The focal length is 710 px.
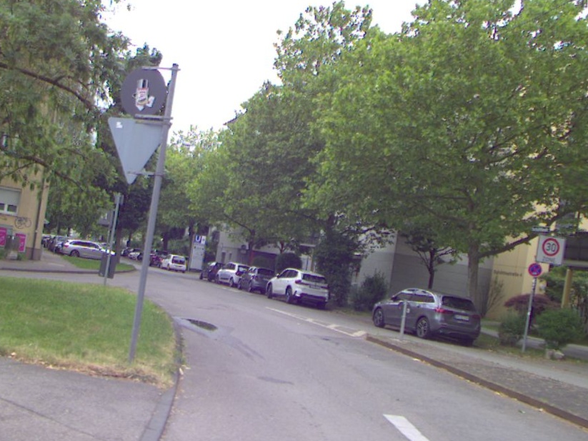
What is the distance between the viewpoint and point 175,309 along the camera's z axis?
20264 millimetres

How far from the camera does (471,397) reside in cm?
1104

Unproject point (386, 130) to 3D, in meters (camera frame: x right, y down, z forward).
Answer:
(2.93, -2.79, 23.52)

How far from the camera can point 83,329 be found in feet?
33.5

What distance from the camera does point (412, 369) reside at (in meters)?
13.6

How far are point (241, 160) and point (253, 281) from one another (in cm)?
693

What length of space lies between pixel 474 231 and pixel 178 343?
56.4ft

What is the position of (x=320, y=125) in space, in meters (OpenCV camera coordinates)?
(1.02, -3.83, 30.27)

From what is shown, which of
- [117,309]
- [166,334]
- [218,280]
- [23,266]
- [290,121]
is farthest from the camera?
[218,280]

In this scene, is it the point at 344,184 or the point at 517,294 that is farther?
the point at 517,294

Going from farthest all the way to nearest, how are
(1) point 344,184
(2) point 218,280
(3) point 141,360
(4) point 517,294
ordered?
1. (2) point 218,280
2. (4) point 517,294
3. (1) point 344,184
4. (3) point 141,360

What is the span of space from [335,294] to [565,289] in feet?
32.7

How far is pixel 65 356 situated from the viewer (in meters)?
7.92

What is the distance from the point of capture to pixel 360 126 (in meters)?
26.1

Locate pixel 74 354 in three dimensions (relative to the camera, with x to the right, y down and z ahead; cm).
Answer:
(-257, 152, 796)

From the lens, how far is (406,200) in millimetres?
29495

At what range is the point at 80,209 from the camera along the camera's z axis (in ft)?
61.7

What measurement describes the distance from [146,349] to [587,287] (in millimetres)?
31093

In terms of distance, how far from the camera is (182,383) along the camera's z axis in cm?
836

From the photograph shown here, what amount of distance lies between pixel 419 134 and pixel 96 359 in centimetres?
1674

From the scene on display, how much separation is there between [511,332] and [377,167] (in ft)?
29.0

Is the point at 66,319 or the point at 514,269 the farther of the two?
the point at 514,269

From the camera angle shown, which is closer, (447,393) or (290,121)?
(447,393)
